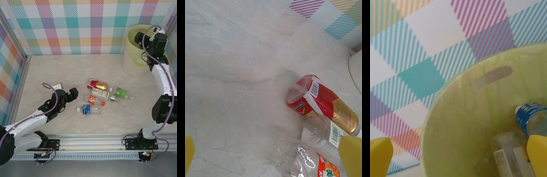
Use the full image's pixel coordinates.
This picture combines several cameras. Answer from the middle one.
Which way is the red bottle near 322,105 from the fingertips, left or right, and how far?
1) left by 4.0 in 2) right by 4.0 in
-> 2
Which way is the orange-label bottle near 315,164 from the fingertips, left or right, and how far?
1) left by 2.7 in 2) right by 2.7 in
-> 2
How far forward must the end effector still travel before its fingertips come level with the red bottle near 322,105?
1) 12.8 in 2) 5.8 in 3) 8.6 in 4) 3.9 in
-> 2
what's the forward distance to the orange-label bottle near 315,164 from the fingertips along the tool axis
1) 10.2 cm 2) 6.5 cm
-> 2
